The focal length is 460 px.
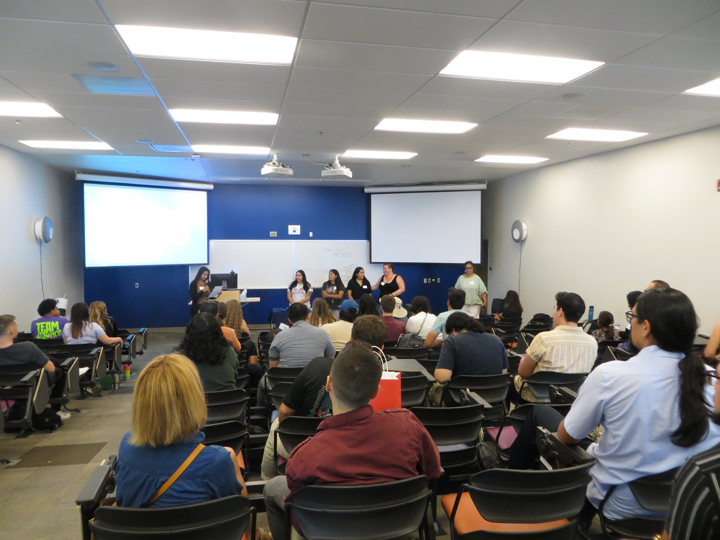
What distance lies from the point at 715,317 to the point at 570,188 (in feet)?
10.7

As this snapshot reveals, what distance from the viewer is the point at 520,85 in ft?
13.2

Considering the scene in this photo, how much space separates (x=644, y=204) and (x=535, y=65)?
12.9ft

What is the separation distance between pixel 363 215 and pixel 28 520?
9.19m

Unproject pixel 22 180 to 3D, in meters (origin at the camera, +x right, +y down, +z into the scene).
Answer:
(-5.38, -1.42, 7.31)

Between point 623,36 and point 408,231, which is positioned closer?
point 623,36

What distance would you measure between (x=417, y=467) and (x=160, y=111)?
15.1 ft

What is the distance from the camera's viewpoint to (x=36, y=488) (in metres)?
3.33

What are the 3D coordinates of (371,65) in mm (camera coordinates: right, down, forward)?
(87, -1604, 3611)

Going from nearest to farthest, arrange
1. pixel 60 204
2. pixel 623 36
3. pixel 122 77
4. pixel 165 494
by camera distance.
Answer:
pixel 165 494, pixel 623 36, pixel 122 77, pixel 60 204

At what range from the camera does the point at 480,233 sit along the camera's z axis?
34.4 feet

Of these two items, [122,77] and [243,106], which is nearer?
[122,77]

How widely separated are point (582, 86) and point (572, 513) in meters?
3.66

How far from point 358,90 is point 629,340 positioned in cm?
363

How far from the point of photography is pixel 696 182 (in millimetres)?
5738

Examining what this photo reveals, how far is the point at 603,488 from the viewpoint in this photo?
72.6 inches

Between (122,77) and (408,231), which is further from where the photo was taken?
(408,231)

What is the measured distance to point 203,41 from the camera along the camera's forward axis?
3.19m

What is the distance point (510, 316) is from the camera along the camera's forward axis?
27.0 ft

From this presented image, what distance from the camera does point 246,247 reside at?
10805 mm

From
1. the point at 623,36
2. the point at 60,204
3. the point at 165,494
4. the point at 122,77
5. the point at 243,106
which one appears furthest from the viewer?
the point at 60,204

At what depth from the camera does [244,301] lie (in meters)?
9.83

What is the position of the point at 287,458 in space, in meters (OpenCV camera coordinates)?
(-0.41, 1.08, 2.62)
